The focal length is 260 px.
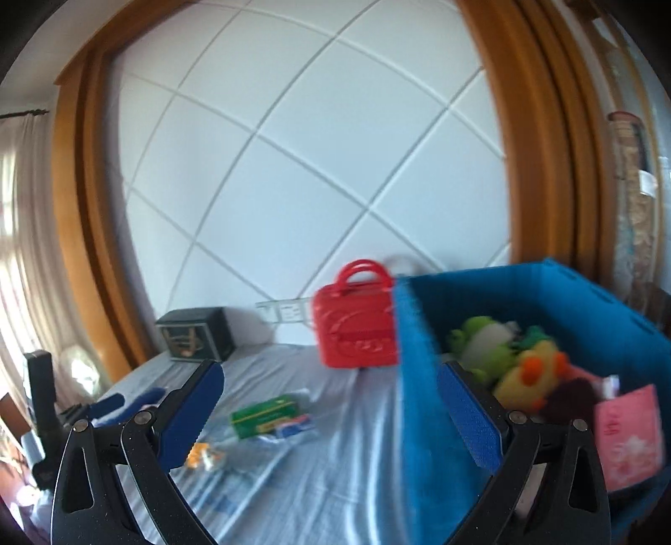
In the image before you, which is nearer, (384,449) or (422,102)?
(384,449)

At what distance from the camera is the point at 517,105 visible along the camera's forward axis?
0.423 meters

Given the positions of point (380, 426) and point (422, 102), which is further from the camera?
point (422, 102)

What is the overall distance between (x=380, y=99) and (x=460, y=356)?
2.206 ft

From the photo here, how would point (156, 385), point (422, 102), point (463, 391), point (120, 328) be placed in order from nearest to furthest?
1. point (463, 391)
2. point (422, 102)
3. point (156, 385)
4. point (120, 328)

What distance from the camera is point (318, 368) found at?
2.365 feet

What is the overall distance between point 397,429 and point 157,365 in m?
0.900

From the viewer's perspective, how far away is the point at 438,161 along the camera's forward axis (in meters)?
0.616

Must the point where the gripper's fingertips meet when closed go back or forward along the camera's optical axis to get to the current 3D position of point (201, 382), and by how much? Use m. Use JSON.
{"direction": "back", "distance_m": 0.042}

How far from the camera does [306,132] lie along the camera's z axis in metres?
0.636

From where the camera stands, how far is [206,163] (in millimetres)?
691

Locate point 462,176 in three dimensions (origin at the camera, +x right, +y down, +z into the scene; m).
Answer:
(0.371, -0.305, 0.618)

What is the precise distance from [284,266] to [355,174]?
13.44 inches

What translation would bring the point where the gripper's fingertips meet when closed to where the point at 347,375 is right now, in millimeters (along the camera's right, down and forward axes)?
(44, 211, 538)

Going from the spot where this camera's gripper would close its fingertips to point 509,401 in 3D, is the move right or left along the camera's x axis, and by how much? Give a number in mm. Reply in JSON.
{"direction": "right", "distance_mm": 260}

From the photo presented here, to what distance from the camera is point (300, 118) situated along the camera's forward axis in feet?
2.039

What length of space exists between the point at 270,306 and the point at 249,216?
0.956 feet

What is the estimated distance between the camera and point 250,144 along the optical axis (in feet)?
2.166

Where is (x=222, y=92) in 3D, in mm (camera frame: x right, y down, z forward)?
(-348, -611, 604)

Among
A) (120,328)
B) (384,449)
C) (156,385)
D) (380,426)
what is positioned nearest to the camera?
(384,449)

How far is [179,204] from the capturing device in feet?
2.449

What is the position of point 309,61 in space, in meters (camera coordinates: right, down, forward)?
(-0.065, -0.656, 0.552)

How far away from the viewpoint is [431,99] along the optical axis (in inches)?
21.78

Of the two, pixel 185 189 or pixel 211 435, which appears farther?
pixel 185 189

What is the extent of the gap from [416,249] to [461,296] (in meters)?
0.241

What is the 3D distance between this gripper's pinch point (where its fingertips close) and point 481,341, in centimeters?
37.5

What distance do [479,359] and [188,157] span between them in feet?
3.149
